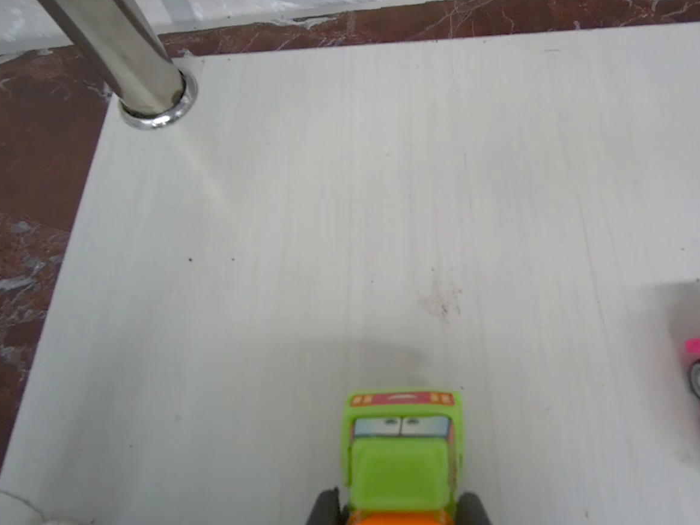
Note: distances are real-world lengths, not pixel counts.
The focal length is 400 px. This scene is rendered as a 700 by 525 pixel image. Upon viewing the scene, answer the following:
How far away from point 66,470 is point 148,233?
0.072 m

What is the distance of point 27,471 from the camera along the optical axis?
12.9cm

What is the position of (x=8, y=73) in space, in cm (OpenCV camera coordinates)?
(-22.2, -11.6, 31.7)

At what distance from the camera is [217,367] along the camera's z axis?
0.431 feet

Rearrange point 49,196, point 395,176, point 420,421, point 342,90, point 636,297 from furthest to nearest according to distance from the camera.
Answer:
point 49,196
point 342,90
point 395,176
point 636,297
point 420,421

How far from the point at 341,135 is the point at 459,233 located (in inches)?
2.33

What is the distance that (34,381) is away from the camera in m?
0.141

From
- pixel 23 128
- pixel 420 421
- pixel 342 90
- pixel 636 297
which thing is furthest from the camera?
pixel 23 128

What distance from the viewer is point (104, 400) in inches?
5.28

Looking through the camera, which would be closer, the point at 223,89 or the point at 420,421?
the point at 420,421

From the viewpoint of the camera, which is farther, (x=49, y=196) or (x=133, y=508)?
(x=49, y=196)

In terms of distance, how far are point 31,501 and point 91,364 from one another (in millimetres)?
37

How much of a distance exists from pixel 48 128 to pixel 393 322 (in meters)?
0.272

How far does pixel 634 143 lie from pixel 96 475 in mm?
199

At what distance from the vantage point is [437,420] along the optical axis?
0.085 m

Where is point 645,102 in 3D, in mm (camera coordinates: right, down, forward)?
(111, -57, 140)

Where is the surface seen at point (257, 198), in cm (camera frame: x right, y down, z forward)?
(-3.2, -2.1, 15.5)

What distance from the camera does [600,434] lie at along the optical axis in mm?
101

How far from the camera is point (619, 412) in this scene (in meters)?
0.102

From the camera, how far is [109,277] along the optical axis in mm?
152

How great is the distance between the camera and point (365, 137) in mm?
157

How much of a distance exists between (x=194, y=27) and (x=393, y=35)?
145 mm

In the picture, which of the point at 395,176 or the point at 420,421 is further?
the point at 395,176
